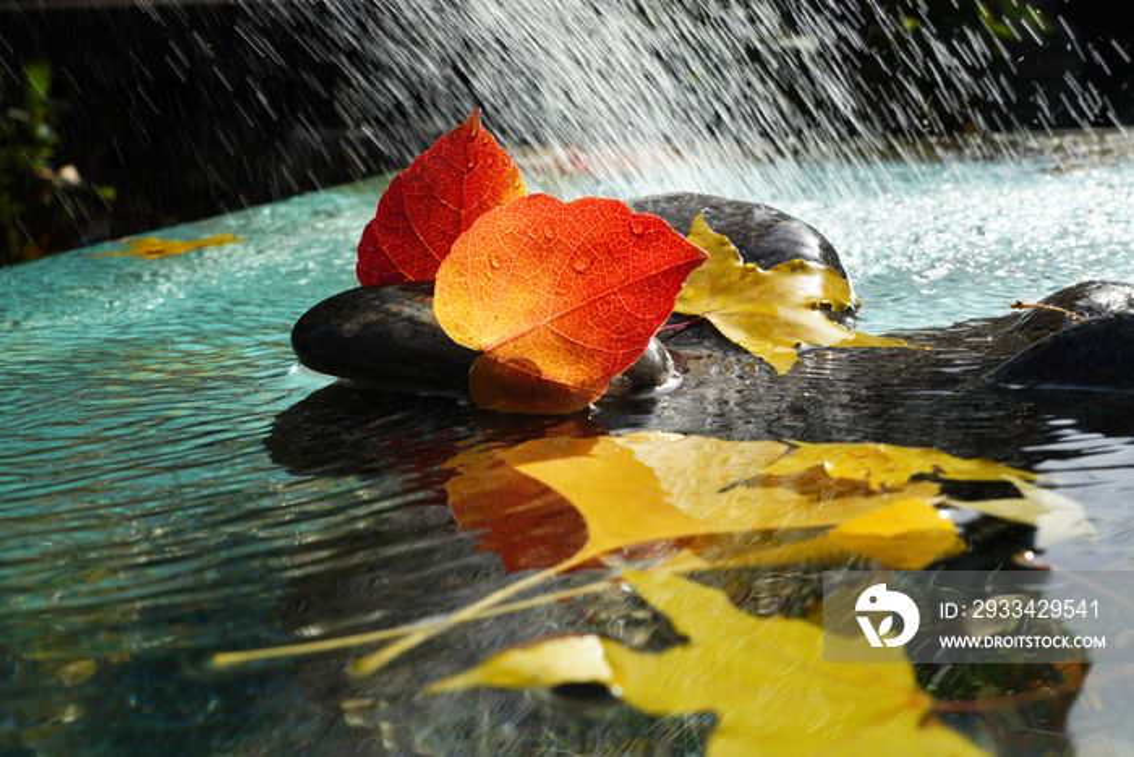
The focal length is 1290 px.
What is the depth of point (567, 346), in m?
0.355
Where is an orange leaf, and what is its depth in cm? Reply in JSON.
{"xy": [559, 299], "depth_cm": 35.2}
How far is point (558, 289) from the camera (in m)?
0.351
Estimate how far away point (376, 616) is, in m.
0.254
